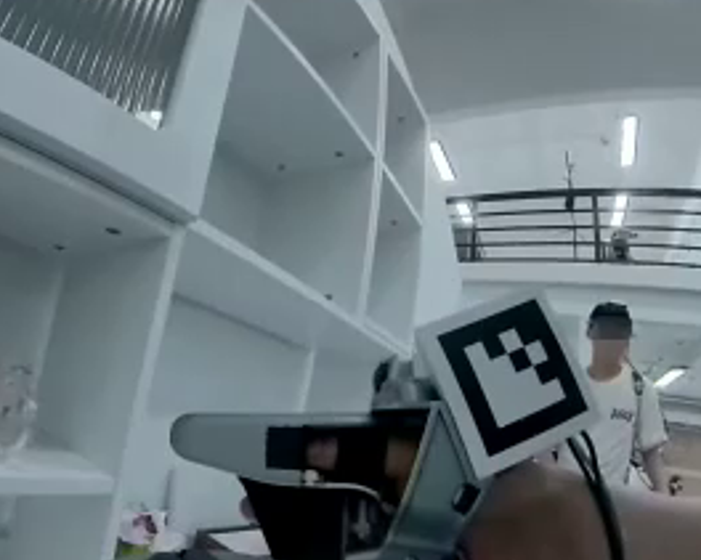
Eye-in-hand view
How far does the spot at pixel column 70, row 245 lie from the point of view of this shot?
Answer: about 38.0 cm
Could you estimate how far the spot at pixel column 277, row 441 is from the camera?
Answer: about 16.9 cm
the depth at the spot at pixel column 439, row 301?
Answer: about 211.9 cm
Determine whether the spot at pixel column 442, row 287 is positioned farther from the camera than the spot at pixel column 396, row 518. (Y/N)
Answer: Y
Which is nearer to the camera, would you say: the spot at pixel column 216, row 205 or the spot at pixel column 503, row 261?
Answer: the spot at pixel column 216, row 205
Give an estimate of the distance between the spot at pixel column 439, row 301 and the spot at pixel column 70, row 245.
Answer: about 189.8 cm
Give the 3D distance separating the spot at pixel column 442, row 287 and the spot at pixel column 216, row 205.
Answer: about 164.7 cm
